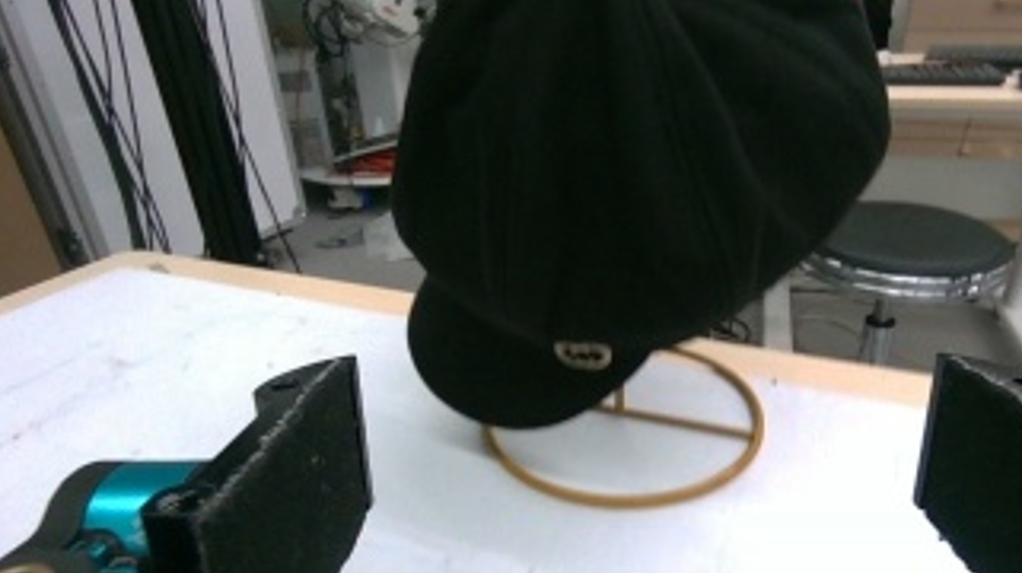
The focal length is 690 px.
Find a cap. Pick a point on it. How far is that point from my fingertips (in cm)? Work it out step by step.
Where the fingertips would meet: at (624, 396), depth ≈ 11.2 cm
Cap: at (644, 167), depth ≈ 23.0 cm
Forward = object depth - fingertip depth = 23.0 - 11.2 = 11.8 cm
Right of the fingertips ≈ 1.6 cm
Down from the fingertips ≈ -6.9 cm
Straight-line distance = √(forward² + right² + down²) = √(11.8² + 1.6² + (-6.9)²) = 13.8 cm
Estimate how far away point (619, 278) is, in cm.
24.7
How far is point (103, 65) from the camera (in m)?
1.16
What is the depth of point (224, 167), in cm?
133.2
